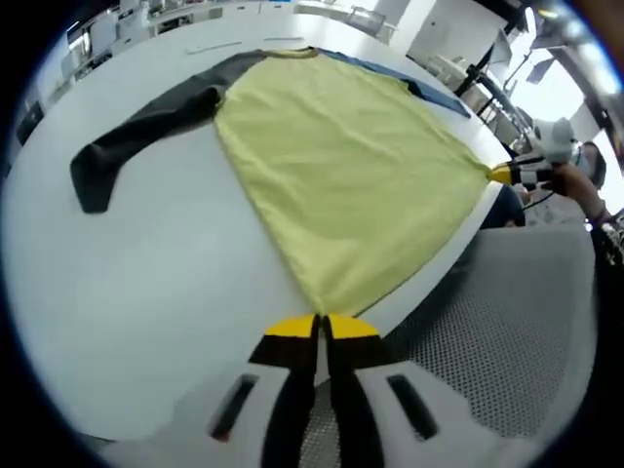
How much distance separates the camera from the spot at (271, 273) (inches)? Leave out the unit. 5.4
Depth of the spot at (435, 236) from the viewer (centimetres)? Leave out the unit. 18.6
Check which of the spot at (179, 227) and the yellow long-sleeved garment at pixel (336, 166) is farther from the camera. yellow long-sleeved garment at pixel (336, 166)
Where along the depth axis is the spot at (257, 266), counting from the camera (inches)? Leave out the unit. 5.4
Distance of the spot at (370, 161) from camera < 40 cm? yes
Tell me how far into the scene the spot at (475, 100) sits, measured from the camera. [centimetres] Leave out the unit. 141.9
